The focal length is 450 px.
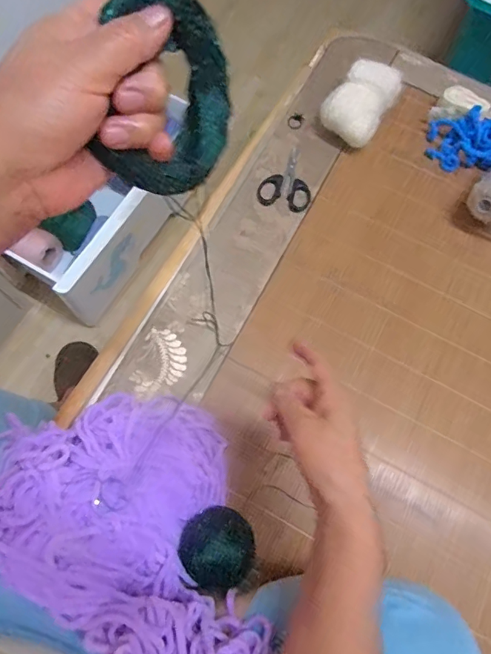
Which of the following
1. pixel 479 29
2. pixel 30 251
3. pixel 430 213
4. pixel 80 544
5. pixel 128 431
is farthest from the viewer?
pixel 479 29

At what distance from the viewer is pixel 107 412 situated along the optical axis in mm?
500

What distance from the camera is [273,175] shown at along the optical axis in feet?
2.195

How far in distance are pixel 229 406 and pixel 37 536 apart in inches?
9.71

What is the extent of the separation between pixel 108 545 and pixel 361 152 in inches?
24.95

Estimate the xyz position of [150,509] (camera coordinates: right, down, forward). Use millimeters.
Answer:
(-95, 182, 449)

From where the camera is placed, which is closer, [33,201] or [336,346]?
[33,201]

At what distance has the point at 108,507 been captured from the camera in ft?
1.410

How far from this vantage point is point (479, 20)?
1.178 metres

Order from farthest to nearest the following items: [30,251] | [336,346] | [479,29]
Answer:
[479,29]
[30,251]
[336,346]

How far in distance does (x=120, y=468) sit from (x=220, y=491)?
0.118 meters

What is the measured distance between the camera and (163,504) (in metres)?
0.455

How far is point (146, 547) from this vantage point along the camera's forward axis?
438 millimetres

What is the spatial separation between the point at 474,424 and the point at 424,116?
1.587ft

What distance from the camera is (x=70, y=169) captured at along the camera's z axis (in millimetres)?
230

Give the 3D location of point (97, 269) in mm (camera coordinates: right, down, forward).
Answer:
(-315, -123, 960)

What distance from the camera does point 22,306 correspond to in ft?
3.541

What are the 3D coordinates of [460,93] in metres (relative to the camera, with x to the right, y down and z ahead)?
(0.334, -0.363, 0.686)

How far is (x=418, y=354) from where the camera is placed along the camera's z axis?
1.943ft

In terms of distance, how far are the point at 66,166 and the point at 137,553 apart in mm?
362

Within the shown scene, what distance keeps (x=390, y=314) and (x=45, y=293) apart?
2.767 feet

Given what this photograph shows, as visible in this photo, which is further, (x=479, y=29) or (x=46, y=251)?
(x=479, y=29)

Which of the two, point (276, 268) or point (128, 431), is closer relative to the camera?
point (128, 431)
